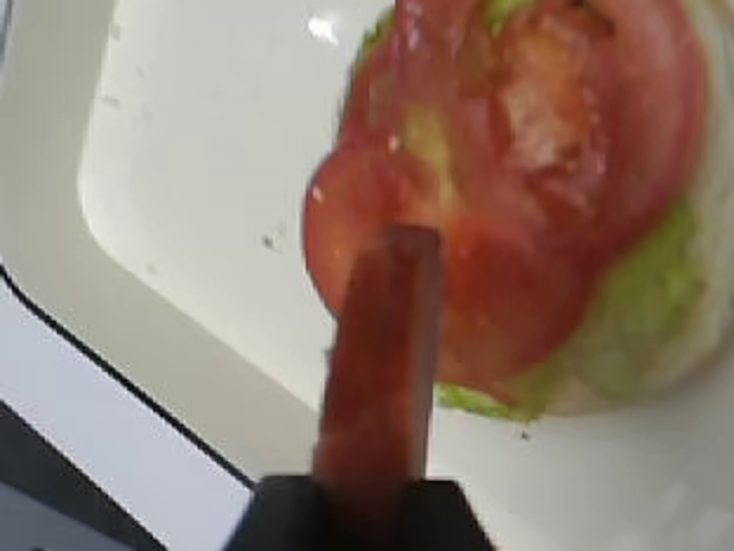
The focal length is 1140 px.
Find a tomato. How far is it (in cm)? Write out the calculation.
Pixel: (528, 109)
Edges: (359, 66), (657, 218)
Size in pixels = √((657 − 359)² + (218 − 66)²) = 335 px
True size ≈ 6.2 cm
Distance from the camera = focal length × true size / size in pixels = 1140 × 6.2 / 335 = 21.1 cm
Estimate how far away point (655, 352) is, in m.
0.20
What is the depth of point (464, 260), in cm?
21.0
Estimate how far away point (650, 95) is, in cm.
18.6
